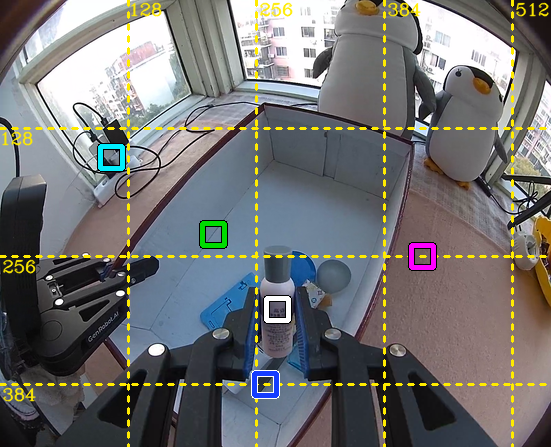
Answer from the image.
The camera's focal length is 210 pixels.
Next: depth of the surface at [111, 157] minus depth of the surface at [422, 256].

About 0.101 m further away.

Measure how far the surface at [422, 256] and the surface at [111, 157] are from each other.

Roughly 0.572 m in a straight line.

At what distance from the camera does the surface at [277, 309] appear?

0.106 m or so.

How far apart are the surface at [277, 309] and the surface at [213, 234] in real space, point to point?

Close to 0.182 m.

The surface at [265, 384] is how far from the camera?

0.174 m, roughly.

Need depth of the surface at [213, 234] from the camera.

Close to 0.264 m.

